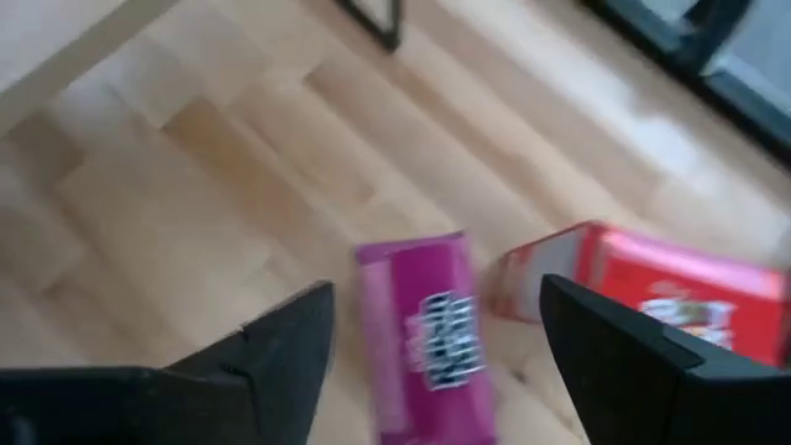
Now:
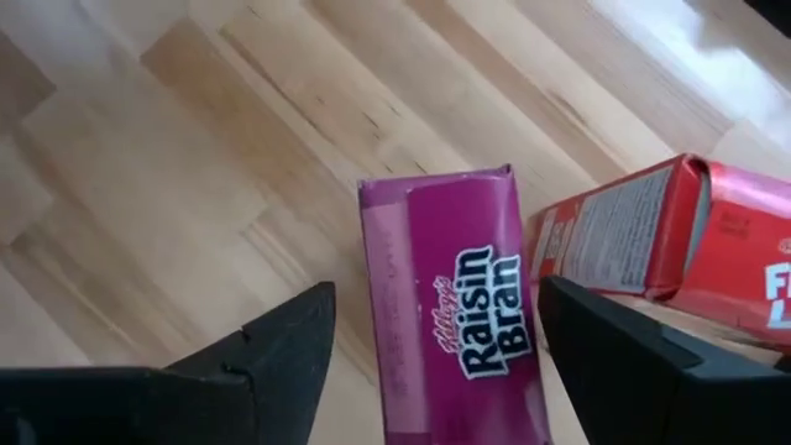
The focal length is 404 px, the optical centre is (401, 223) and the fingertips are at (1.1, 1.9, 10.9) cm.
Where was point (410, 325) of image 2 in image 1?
[390, 352]
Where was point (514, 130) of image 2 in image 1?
[483, 185]
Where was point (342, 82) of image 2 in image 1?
[337, 146]
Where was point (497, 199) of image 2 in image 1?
[453, 258]
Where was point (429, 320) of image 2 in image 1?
[404, 348]
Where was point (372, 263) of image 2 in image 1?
[363, 307]
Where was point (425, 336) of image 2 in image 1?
[402, 360]
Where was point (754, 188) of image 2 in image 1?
[633, 246]
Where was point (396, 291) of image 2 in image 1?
[380, 327]
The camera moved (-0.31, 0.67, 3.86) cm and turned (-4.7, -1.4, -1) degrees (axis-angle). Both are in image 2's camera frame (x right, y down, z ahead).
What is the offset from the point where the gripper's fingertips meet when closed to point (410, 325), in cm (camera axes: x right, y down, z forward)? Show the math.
Same point in image 1: (390, 352)
Lens distortion: small
Corrected for the turn = (390, 352) rotated by (4.7, 1.4, 1) degrees = (398, 316)
Shift in x = 398 − 410 = -12 px
Pixels from centre = 398 − 401 = -3 px
Depth = (focal length × move right − pixels from centre × move ahead) / shift = (404 × (-0.31) − (-3) × 3.86) / (-12) = (-125.24 − (-11.58)) / (-12) = -113.66 / (-12) = 9.5 cm
Right of the camera = (x − centre x) × depth / focal length = (410 − 401) × 9.5 / 404 = 0.2 cm
Down from the camera = (y − centre y) × depth / focal length = (325 − 223) × 9.5 / 404 = 2.4 cm
Offset = (right, down, depth) − fingertips = (0.2, 2.4, 9.5) − (1.1, 1.9, 10.9) = (-0.9, 0.5, -1.4) cm
Between the fingers? yes
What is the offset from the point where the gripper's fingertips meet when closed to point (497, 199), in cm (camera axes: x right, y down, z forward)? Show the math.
Same point in image 1: (453, 258)
Lens distortion: small
Corrected for the turn = (453, 258) rotated by (4.7, 1.4, 1) degrees = (463, 226)
Shift in x = 463 − 497 = -34 px
Pixels from centre = 463 − 401 = 62 px
Depth = (focal length × move right − pixels from centre × move ahead) / shift = (404 × (-0.31) − 62 × 3.86) / (-34) = (-125.24 − 239.32) / (-34) = -364.56 / (-34) = 10.7 cm
Right of the camera = (x − centre x) × depth / focal length = (497 − 401) × 10.7 / 404 = 2.5 cm
Down from the camera = (y − centre y) × depth / focal length = (199 − 223) × 10.7 / 404 = -0.6 cm
Offset = (right, down, depth) − fingertips = (2.5, -0.6, 10.7) − (1.1, 1.9, 10.9) = (1.4, -2.5, -0.2) cm
Between the fingers? no
